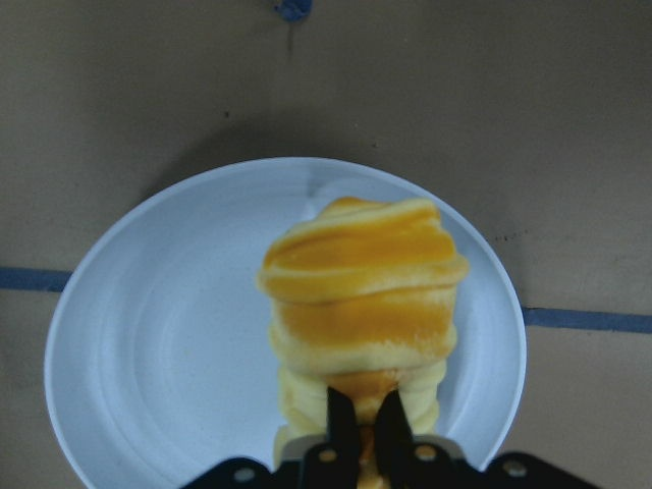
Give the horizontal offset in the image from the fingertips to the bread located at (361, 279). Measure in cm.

0.2 centimetres to the left

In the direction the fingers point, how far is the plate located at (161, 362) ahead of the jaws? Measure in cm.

5.3 centimetres

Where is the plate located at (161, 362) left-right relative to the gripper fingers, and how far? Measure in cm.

8.7 centimetres to the left

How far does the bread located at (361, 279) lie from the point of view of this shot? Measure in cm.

13.5 centimetres

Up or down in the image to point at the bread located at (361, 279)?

up

